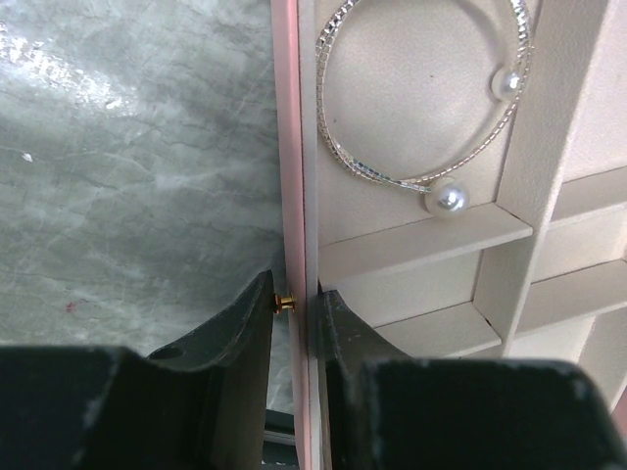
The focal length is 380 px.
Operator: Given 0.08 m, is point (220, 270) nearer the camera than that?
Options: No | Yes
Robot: No
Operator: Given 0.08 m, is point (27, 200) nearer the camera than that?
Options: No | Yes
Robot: No
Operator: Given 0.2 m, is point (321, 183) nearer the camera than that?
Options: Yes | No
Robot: Yes
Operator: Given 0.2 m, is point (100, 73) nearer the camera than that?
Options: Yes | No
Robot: Yes
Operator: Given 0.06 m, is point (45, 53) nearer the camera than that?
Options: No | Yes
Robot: No
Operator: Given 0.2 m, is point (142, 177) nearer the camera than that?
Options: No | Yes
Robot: Yes
